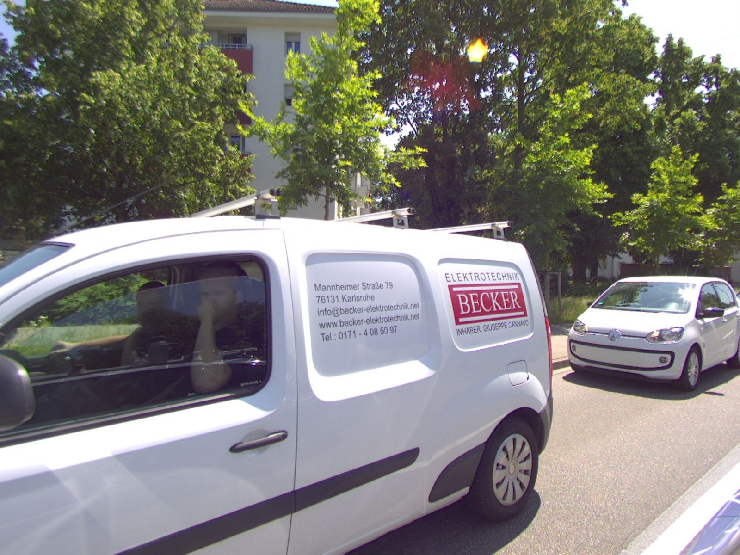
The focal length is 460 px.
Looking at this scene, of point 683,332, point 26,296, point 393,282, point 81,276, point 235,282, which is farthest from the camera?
point 683,332

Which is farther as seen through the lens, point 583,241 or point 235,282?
point 583,241

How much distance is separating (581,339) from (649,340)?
0.89 m

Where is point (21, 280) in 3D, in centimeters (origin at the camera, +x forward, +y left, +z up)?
(144, 108, -1)

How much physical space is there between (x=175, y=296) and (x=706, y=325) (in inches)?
277

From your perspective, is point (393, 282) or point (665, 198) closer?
point (393, 282)

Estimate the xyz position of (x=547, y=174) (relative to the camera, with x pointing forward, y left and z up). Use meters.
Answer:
(12.94, -5.05, 2.83)

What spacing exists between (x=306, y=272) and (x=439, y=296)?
84 centimetres

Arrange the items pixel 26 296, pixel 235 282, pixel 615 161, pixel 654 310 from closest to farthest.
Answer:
pixel 26 296, pixel 235 282, pixel 654 310, pixel 615 161

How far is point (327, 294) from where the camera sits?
208cm

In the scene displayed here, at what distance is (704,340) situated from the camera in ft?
19.8

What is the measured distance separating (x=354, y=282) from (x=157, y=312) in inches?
44.2

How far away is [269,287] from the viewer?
1.95m

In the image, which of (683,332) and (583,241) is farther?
(583,241)

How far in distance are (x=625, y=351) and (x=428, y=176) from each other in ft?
36.1

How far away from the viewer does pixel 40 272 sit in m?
1.49

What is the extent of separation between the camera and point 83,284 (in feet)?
5.05

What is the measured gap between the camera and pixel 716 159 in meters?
31.0

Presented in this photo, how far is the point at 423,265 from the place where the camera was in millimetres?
2571

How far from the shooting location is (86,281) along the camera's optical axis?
153 centimetres

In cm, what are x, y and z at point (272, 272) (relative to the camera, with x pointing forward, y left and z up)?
(194, 41, 2)

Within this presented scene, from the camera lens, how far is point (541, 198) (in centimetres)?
1321

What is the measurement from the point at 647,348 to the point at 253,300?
584cm
